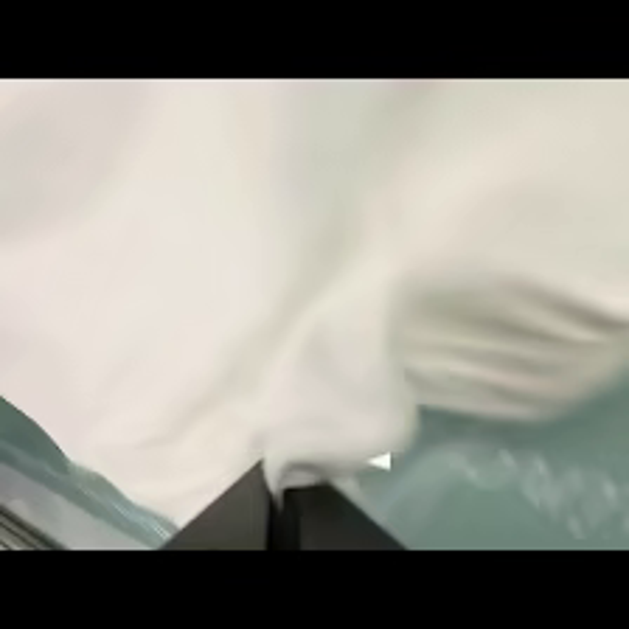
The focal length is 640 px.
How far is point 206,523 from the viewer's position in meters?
0.14

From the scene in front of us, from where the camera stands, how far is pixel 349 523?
14.3cm
